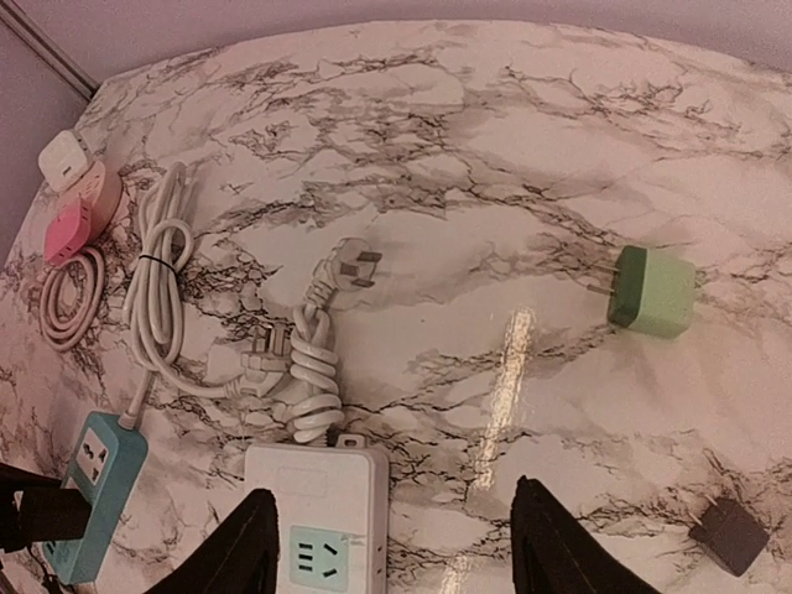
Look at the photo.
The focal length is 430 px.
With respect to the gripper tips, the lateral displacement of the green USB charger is 14.0 centimetres right.
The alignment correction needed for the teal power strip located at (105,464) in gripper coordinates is 20.5 centimetres left and 13.4 centimetres down.
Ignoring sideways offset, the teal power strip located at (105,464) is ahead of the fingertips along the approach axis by 10.8 centimetres.
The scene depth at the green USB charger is 19.5 centimetres.
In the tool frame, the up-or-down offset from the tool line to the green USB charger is 0.5 centimetres up.
